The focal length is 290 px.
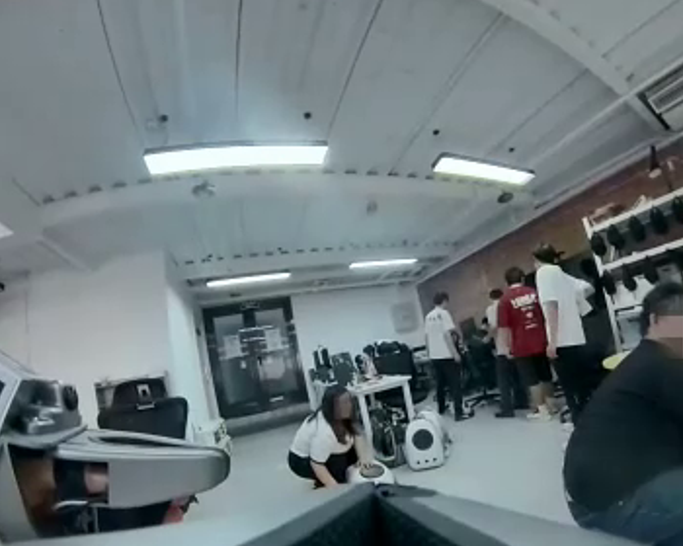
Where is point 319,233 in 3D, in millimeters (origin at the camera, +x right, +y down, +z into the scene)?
(-326, -583, 4354)

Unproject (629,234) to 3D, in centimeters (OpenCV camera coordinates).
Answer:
(277.1, -52.4, 217.4)

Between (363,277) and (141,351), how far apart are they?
142.84 inches

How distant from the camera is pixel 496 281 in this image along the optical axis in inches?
181.00

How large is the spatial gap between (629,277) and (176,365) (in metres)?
5.133

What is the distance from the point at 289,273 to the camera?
476.4 cm

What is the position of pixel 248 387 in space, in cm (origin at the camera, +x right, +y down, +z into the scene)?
(-165.1, 192.9, 478.0)

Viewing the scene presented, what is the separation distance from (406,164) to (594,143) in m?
2.259

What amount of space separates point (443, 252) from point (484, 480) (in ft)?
13.696

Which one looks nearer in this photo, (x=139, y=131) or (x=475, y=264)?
(x=139, y=131)

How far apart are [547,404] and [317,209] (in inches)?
138.30

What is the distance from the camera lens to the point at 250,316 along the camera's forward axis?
5.160 meters

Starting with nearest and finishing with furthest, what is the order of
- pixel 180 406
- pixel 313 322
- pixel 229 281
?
1. pixel 180 406
2. pixel 229 281
3. pixel 313 322

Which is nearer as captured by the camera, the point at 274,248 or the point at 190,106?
the point at 190,106

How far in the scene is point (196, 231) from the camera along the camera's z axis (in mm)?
3563

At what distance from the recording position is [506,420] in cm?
268.9

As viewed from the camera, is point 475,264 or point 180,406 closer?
point 180,406

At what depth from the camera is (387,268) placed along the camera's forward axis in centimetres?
521.5

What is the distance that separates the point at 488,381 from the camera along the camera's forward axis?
141.62 inches

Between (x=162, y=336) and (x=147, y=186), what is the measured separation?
5.700 feet

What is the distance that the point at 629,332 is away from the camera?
211.3 cm

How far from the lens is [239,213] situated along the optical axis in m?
3.434

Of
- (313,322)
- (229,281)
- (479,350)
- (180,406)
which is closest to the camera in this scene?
(180,406)
